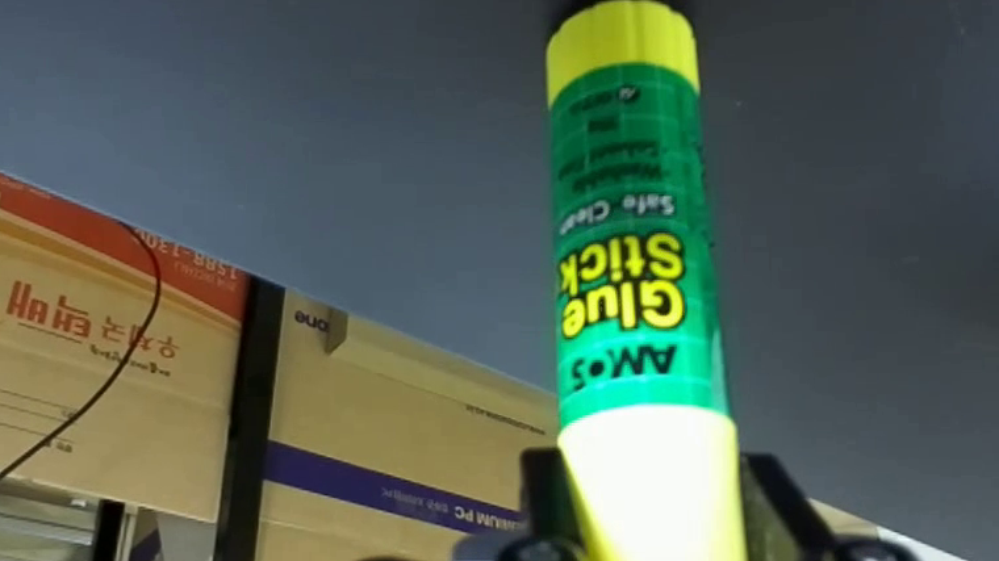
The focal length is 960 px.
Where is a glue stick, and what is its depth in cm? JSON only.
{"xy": [636, 233], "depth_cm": 16.6}
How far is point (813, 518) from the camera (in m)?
0.14
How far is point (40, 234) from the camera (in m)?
1.22
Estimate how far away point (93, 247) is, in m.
1.26
